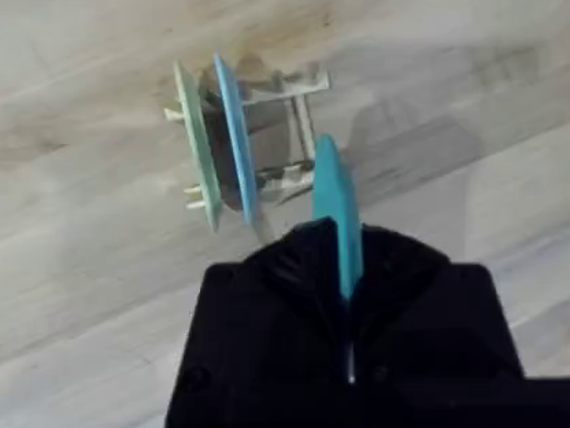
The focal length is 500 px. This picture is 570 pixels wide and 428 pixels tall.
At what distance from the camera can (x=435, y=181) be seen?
15.96 inches

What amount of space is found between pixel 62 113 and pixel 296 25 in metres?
0.194

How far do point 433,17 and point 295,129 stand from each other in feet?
0.478

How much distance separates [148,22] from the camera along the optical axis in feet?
1.307

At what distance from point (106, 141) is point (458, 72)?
0.287m

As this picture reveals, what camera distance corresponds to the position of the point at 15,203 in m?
0.415

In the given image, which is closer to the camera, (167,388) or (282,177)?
(282,177)

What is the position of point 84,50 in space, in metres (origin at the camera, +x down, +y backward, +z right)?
(-0.126, -0.401, -0.153)

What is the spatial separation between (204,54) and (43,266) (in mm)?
210

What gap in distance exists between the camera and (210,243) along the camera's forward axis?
0.415 meters

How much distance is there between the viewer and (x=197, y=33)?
398 mm

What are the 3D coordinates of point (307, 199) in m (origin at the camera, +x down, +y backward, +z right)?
(-0.012, -0.408, 0.019)

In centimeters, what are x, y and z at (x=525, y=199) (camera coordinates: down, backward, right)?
(-1.2, -40.5, 20.3)

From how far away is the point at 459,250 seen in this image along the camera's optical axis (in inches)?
16.15

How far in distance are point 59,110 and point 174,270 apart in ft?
0.499

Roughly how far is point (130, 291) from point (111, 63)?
179mm

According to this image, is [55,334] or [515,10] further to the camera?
[55,334]

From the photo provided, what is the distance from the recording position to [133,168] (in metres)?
0.410

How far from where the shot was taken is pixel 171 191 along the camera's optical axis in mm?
411

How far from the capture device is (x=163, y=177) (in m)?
0.410
